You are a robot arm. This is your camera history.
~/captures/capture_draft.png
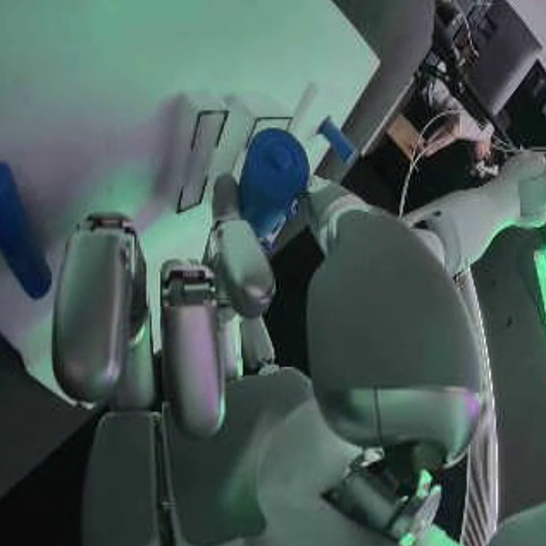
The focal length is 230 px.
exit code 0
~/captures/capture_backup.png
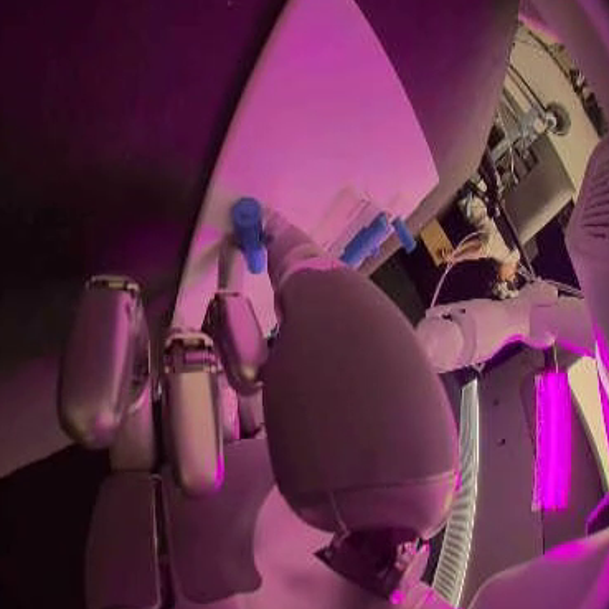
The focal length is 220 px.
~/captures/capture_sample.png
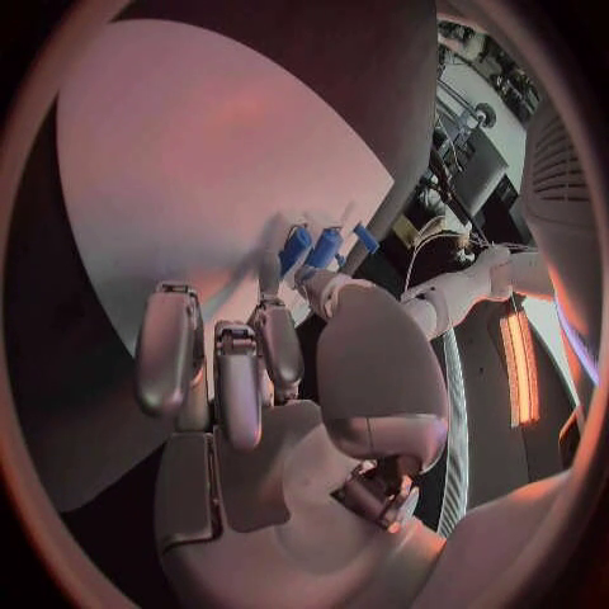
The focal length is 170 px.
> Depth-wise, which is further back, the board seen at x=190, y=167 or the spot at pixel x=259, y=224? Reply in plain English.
The spot at pixel x=259, y=224.
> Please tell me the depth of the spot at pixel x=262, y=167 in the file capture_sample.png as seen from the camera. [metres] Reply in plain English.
Close to 0.08 metres.
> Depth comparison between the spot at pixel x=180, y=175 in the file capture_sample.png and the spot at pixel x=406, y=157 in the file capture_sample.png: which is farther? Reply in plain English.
The spot at pixel x=406, y=157 in the file capture_sample.png is more distant.
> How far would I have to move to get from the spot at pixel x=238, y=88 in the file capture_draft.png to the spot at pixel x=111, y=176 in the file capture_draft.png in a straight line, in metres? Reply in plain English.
Estimated: 0.08 metres.
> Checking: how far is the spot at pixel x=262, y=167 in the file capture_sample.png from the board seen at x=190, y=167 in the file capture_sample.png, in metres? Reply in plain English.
It's about 0.04 metres.
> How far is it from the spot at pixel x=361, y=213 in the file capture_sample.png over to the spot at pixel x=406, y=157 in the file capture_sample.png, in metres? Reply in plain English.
~0.14 metres
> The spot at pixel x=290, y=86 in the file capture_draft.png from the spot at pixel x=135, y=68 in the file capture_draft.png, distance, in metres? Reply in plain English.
Just about 0.11 metres.
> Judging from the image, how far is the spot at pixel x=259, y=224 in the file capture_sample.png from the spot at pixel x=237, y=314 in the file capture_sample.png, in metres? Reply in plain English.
Looks like 0.08 metres.
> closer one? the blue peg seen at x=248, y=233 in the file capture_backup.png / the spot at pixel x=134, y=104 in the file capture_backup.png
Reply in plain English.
The spot at pixel x=134, y=104 in the file capture_backup.png is closest.
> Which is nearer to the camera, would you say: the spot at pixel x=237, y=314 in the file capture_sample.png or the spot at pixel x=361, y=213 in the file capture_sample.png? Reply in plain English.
Looks like the spot at pixel x=237, y=314 in the file capture_sample.png.
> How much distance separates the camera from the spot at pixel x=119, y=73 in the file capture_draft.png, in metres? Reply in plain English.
Looks like 0.06 metres.
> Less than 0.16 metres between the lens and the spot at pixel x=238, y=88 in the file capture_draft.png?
yes
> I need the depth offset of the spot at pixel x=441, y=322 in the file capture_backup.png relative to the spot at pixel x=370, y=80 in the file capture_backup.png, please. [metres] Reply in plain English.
About 0.32 metres further away.
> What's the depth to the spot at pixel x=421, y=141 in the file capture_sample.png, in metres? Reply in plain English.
It's roughly 0.23 metres from the lens.
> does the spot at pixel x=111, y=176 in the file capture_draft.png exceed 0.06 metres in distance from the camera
yes
